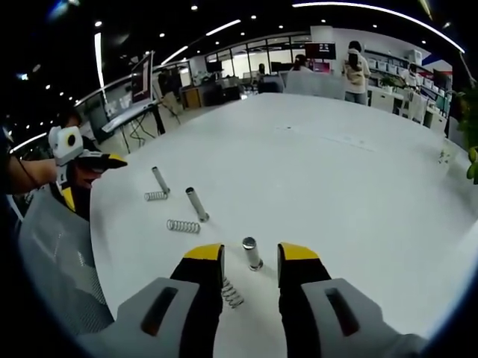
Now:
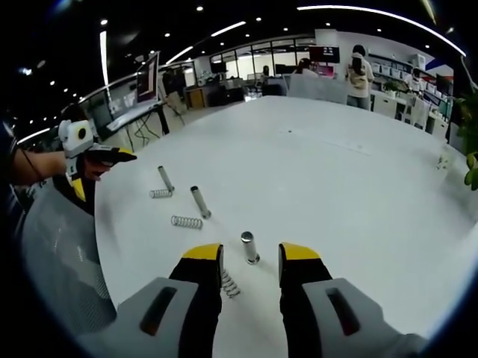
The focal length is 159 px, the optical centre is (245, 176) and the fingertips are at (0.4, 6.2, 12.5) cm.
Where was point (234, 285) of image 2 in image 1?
[236, 294]
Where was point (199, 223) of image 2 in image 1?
[197, 227]
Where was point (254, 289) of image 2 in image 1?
[256, 295]
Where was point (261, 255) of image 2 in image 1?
[264, 261]
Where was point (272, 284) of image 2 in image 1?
[273, 288]
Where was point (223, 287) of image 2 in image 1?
[224, 295]
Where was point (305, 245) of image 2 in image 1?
[304, 245]
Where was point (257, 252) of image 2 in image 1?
[260, 258]
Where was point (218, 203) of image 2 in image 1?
[216, 205]
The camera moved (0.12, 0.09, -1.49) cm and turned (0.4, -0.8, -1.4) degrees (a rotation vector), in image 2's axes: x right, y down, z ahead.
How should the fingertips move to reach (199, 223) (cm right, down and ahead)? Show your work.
Match in image 1: (197, 227)
Lens distortion: small
Without the rotation = (197, 227) rotated by (-0.4, 0.8, 1.4) degrees = (198, 227)
Shift in y = 227 − 223 = 4 px, too small to triangulate
Estimated depth ≈ 22.5 cm
Right of the camera ≈ -6.9 cm
Down from the camera ≈ 7.0 cm
From the fingertips = (right, down, depth) − fingertips = (-6.9, 7.0, 22.5) − (0.4, 6.2, 12.5) = (-7.3, 0.8, 10.0) cm
Between the fingers? no
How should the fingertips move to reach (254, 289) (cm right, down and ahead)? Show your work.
Match in image 1: (256, 295)
Lens distortion: too large to triangulate
Estimated depth ≈ 14.3 cm
Right of the camera ≈ 1.0 cm
Down from the camera ≈ 12.5 cm
From the fingertips = (right, down, depth) − fingertips = (1.0, 12.5, 14.3) − (0.4, 6.2, 12.5) = (0.6, 6.3, 1.8) cm
Between the fingers? no
